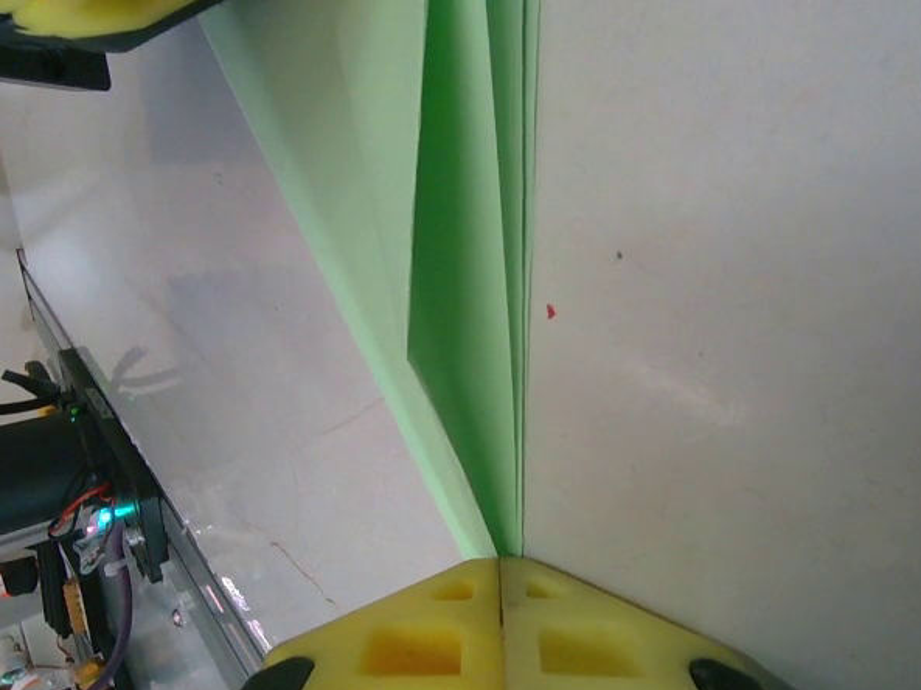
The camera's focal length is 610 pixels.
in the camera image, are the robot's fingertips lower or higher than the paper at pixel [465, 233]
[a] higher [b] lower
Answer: b
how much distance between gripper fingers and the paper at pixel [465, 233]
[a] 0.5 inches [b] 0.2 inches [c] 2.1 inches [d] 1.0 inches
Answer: c
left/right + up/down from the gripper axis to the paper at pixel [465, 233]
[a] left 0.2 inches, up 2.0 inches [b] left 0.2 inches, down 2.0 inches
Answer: a
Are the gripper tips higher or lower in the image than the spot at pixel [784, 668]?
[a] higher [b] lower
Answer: a
